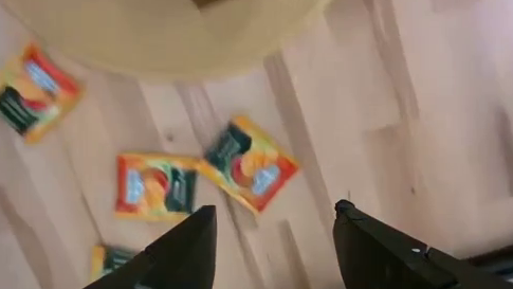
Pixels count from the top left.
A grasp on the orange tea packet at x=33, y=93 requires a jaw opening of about 64 millimetres.
